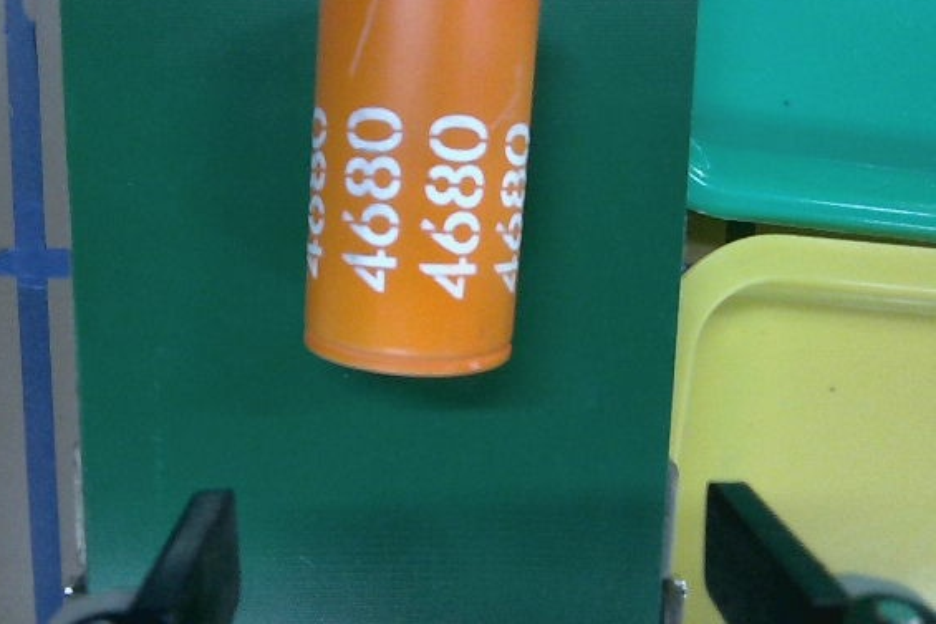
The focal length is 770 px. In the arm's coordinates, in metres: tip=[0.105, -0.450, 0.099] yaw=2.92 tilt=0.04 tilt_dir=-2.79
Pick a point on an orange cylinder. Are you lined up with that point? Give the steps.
Orange cylinder: at (429, 35)
Where the gripper would land: (452, 444)
Gap right in the picture ≈ -0.006 m
Gap up in the picture ≈ 0.095 m
Picture right, in the arm's axes = (cos(yaw), sin(yaw)) = (cos(2.92), sin(2.92)) = (-0.976, 0.220)
Picture up, in the arm's axes = (-sin(yaw), cos(yaw)) = (-0.220, -0.976)
Move = gap right × picture right + gap up × picture up = -0.006 × (-0.976, 0.220) + 0.095 × (-0.220, -0.976) = (-0.015, -0.094) m
Target = tip + move = (0.105, -0.450) + (-0.015, -0.094) = (0.090, -0.544) m
Length of the move = √((-0.015)² + (-0.094)²) = 0.095 m
Lined up (within 0.02 m)? 0.095 ≥ 0.02, so no
